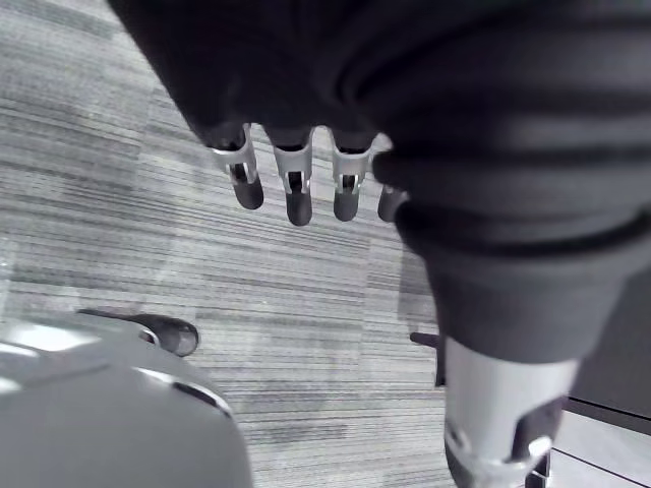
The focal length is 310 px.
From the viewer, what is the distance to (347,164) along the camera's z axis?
14.4cm

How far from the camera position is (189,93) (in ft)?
0.264

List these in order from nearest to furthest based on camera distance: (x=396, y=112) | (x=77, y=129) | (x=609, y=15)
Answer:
(x=609, y=15), (x=396, y=112), (x=77, y=129)

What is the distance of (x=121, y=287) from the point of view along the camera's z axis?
19.19 inches

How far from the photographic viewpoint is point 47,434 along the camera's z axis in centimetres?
16.6

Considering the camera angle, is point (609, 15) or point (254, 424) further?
point (254, 424)

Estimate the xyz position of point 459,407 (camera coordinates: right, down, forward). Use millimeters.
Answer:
(38, 46, 94)

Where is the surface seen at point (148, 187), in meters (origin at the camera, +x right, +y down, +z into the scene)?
(-0.301, -0.110, 0.510)

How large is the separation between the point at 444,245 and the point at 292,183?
11.4 cm

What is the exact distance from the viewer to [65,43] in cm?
47.6

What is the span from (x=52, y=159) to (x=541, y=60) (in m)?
0.624

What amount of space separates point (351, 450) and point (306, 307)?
309mm

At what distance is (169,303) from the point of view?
51.2cm

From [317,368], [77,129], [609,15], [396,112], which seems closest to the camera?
[609,15]

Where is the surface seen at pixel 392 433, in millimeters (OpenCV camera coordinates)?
(129, 387, 673)

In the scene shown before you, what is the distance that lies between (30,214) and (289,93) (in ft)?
1.870

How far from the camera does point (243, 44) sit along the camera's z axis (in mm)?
63

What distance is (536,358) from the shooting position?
0.070 meters

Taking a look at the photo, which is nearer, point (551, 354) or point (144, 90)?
point (551, 354)

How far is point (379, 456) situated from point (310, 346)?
0.954 feet

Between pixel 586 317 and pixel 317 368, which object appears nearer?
pixel 586 317

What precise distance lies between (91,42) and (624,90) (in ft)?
2.264

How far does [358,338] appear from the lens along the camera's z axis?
0.651 m
